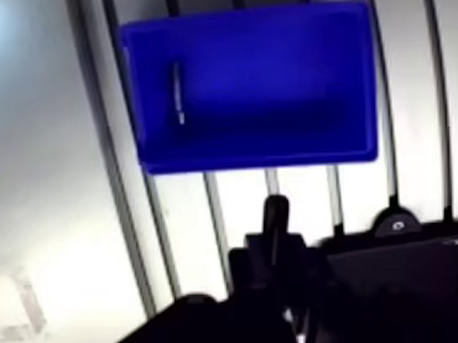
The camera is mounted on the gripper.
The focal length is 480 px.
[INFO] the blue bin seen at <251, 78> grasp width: 10.0 cm
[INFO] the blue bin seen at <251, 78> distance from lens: 35.1 cm
